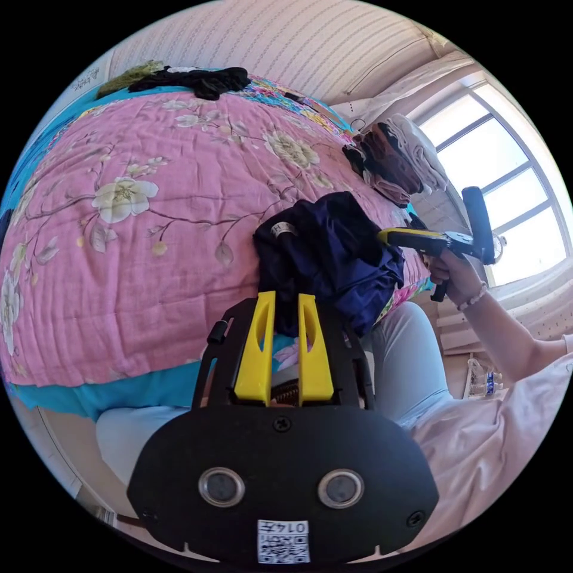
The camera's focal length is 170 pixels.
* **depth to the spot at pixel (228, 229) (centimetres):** 22.4
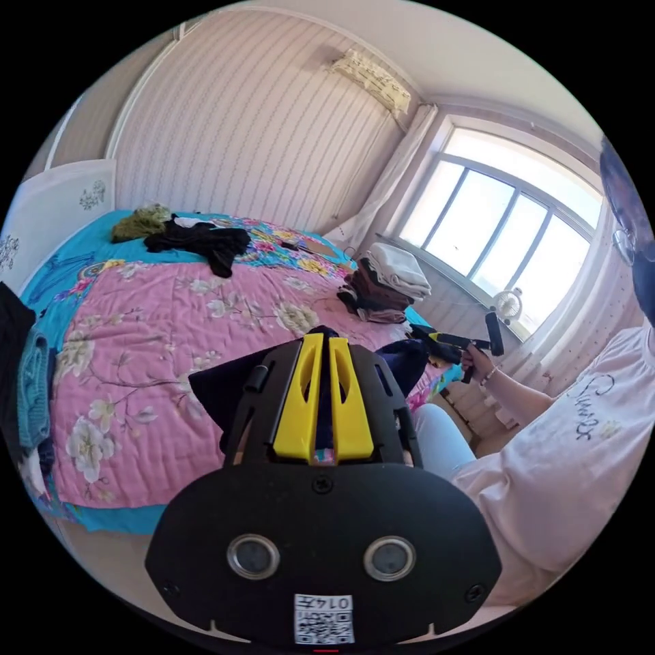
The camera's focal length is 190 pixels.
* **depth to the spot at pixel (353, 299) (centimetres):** 102.1
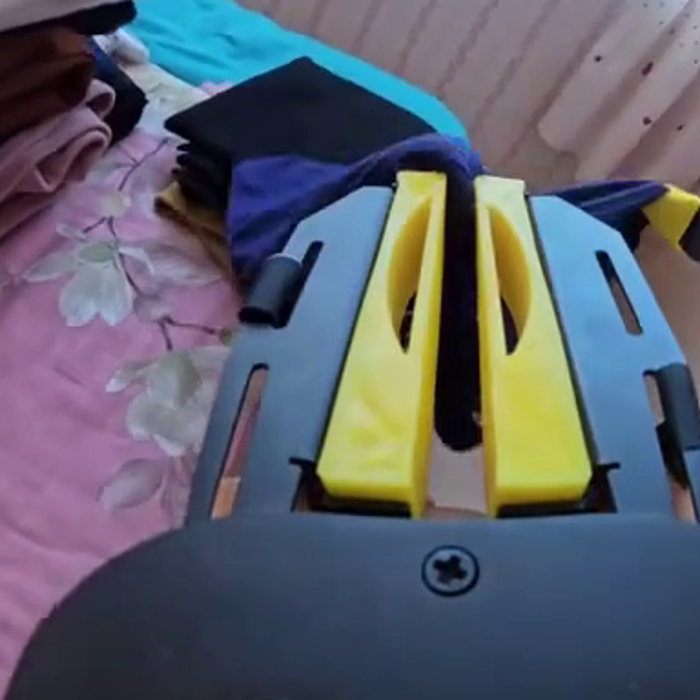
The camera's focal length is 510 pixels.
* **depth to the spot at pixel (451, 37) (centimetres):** 120.5
